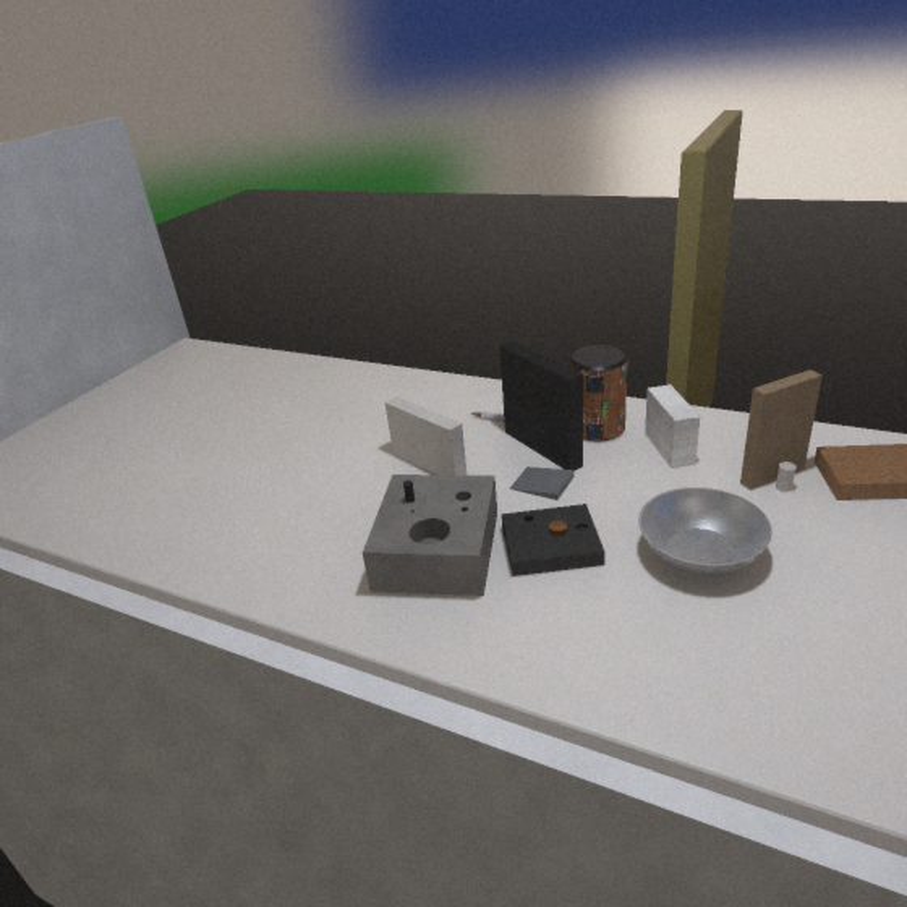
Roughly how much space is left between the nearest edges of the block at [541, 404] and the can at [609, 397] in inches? 1.6
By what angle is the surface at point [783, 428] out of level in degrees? 90
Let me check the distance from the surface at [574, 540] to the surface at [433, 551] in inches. 6.2
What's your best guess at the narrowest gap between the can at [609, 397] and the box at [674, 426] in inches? 1.1
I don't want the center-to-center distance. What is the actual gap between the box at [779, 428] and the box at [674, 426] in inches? 2.4
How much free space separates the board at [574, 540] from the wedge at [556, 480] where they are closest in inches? 1.5
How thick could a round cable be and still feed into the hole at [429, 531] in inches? 1.7
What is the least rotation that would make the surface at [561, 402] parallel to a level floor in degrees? 90
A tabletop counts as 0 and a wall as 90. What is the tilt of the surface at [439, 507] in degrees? 0
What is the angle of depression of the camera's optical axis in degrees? 32
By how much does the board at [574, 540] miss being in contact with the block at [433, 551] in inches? 0.3
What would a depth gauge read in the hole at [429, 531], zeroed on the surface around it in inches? 1.0
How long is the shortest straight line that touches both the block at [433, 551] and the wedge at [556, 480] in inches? 1.9
